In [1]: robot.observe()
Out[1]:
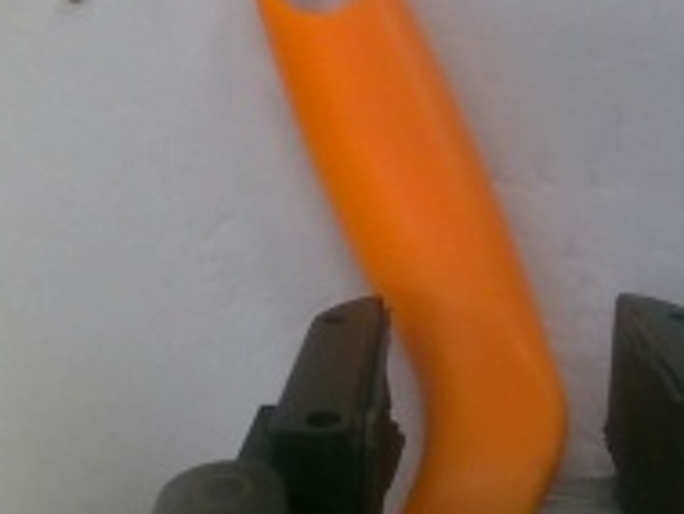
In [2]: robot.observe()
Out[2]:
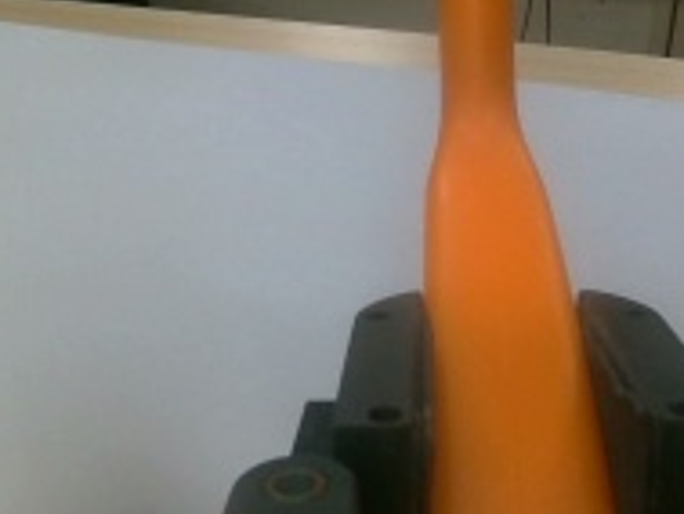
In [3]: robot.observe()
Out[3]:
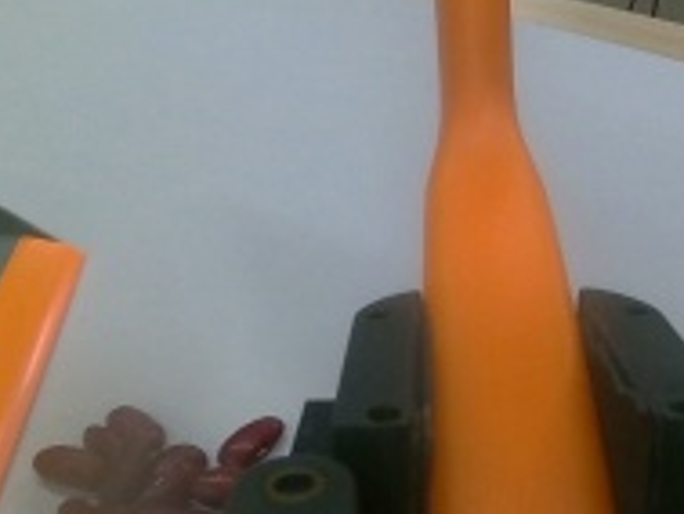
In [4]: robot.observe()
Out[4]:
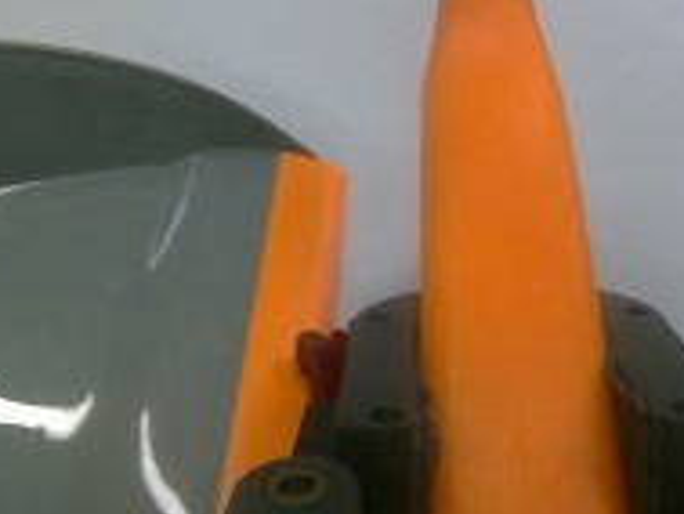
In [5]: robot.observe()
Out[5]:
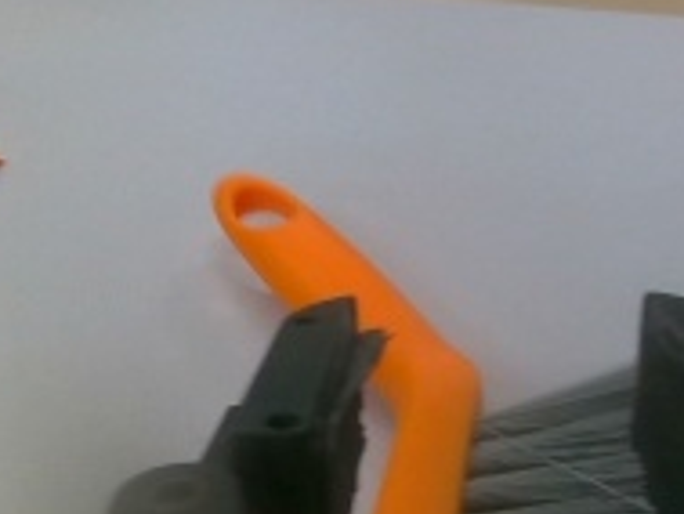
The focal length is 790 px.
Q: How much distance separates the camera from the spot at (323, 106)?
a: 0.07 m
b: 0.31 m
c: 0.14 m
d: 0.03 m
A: b
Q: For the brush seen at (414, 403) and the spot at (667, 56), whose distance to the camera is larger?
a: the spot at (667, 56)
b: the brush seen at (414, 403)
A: a
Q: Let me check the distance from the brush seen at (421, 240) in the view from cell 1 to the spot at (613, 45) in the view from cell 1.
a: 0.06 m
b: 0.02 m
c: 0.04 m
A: a
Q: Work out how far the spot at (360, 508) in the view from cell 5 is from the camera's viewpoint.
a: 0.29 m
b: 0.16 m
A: b
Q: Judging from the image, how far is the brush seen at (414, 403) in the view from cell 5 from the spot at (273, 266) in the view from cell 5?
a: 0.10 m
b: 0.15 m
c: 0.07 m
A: c
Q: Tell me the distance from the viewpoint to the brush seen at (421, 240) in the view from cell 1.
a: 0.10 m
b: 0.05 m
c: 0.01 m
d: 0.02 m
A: a
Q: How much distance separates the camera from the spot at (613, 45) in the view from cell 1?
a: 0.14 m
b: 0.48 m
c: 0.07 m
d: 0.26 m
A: a
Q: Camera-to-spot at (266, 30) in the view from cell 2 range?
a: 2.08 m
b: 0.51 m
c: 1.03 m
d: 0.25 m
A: b
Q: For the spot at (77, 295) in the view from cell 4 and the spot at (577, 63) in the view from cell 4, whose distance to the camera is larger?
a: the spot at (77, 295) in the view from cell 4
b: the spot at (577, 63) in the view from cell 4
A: b
